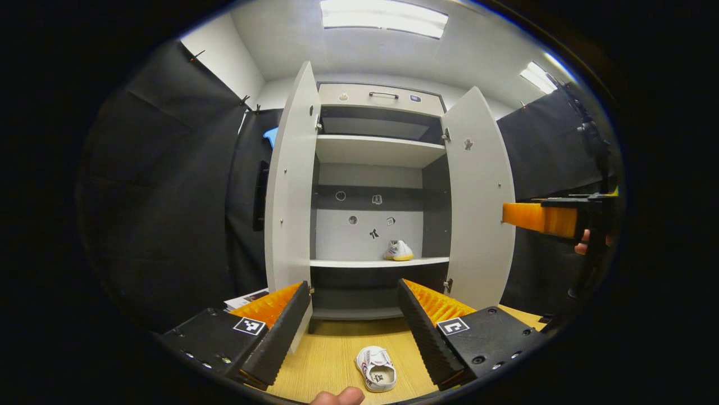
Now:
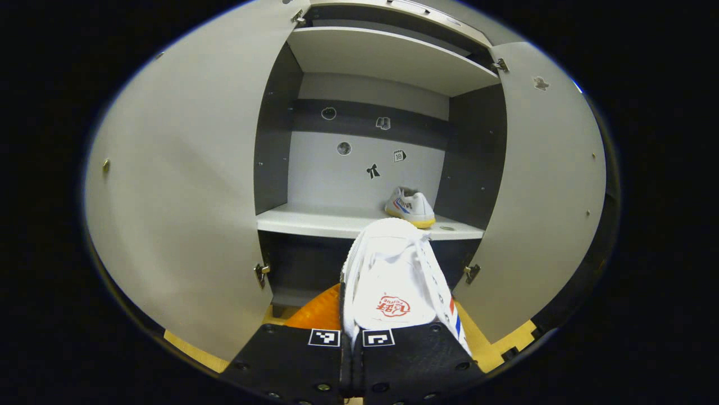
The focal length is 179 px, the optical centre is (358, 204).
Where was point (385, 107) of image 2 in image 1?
[377, 187]
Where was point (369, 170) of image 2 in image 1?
[371, 233]
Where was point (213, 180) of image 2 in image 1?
[299, 234]
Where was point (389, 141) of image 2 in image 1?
[382, 211]
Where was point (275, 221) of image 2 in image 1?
[318, 262]
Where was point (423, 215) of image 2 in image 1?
[404, 252]
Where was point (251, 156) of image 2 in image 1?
[307, 225]
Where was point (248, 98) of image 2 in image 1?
[306, 194]
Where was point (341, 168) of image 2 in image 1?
[352, 234]
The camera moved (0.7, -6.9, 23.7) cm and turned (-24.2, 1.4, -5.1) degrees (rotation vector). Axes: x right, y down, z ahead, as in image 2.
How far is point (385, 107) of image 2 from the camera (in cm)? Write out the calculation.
Same point in image 1: (377, 187)
Lens distortion: too large to triangulate
Estimated depth ≈ 45.6 cm
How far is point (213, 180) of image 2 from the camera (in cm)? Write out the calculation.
Same point in image 1: (299, 234)
Lens distortion: too large to triangulate
Estimated depth ≈ 13.9 cm
